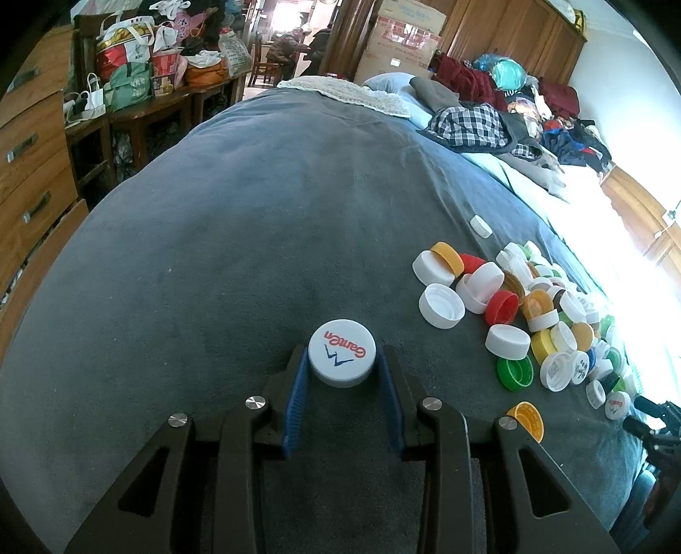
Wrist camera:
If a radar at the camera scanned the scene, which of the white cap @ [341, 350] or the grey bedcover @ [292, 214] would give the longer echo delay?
the grey bedcover
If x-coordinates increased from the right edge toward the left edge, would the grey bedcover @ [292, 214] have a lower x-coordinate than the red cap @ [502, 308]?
no
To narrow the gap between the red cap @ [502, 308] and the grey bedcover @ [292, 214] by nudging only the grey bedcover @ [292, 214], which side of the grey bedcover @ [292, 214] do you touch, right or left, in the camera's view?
left
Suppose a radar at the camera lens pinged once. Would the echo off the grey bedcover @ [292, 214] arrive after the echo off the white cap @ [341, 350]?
yes
